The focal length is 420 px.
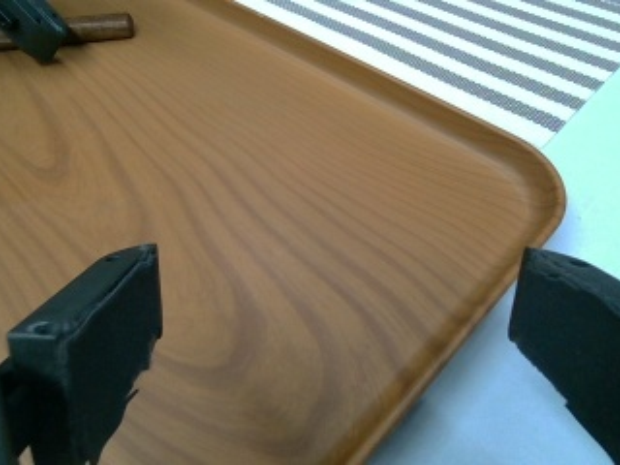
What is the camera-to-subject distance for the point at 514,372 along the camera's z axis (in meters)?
0.131

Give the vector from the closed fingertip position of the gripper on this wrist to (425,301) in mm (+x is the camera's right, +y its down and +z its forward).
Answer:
(34, 17, 30)

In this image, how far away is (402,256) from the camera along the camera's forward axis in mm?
154

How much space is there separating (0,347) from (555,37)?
0.314m

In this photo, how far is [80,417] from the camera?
5.8 centimetres

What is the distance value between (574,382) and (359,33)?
234 mm

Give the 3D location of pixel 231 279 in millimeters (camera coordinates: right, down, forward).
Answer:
(-28, 17, 148)

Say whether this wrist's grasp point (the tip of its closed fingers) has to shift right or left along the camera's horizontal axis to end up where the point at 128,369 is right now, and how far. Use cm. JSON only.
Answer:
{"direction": "left", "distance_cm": 3.6}

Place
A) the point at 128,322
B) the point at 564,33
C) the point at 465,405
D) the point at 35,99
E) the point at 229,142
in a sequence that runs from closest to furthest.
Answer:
the point at 128,322 → the point at 465,405 → the point at 229,142 → the point at 35,99 → the point at 564,33

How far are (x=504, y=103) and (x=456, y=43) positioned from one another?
59 mm

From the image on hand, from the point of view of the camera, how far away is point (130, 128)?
200 mm

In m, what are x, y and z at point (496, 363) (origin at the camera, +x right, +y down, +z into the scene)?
(0.058, 0.041, 0.133)

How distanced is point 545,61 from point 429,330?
18.7cm

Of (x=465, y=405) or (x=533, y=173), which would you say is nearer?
(x=465, y=405)

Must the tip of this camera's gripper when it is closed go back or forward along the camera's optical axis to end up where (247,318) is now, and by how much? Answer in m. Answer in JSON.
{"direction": "forward", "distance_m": 0.027}

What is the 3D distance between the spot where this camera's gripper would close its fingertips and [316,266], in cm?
3.9

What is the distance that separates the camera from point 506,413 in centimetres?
12.4

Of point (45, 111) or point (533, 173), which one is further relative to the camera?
point (45, 111)

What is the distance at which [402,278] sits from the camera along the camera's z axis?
0.148 metres

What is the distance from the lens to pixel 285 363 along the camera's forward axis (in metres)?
0.130

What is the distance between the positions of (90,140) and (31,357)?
0.166 metres

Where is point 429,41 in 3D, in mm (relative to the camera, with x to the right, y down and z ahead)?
(70, -113, 251)

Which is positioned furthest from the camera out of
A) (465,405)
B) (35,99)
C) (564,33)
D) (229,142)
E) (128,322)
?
(564,33)

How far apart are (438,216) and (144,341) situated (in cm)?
12.1

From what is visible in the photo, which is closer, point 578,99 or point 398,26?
point 578,99

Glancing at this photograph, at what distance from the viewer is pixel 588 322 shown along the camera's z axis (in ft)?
0.246

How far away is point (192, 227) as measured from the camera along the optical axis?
0.534ft
